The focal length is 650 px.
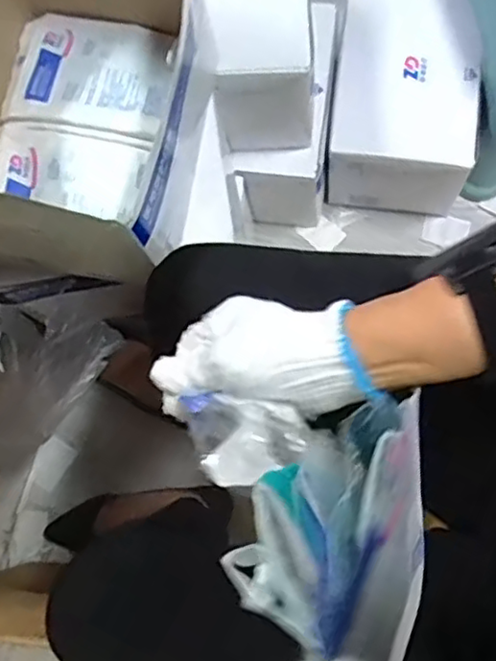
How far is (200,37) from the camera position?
673 millimetres

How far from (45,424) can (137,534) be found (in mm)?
234

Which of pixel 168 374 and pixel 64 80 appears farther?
pixel 64 80

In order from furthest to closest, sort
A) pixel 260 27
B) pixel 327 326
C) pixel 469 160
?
pixel 469 160
pixel 260 27
pixel 327 326

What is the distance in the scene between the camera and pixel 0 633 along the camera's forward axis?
1.985 feet

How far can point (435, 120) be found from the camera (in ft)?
2.882

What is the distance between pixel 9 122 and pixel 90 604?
17.66 inches

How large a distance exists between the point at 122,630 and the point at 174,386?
0.622ft

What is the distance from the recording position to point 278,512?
8.11 inches

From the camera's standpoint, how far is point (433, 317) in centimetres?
36.5

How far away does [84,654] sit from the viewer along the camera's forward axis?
0.474 meters

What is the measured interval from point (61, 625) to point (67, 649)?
0.76 inches

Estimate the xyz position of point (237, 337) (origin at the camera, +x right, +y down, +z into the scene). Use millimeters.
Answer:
(-6, 5, 417)

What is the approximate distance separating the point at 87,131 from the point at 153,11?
141 mm

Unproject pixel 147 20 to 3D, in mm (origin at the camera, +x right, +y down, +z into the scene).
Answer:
(-101, -314, 674)

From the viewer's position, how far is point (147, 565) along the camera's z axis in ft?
1.625

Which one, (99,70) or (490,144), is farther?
(490,144)

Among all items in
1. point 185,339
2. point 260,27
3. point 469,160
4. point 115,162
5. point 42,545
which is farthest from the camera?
point 42,545

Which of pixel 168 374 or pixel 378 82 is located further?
pixel 378 82

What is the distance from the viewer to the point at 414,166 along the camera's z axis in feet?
2.869

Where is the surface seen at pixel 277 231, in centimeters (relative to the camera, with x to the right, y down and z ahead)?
(5.0, -15.9, 104.8)

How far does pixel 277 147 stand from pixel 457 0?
33.3 cm

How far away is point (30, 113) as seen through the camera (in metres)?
0.648
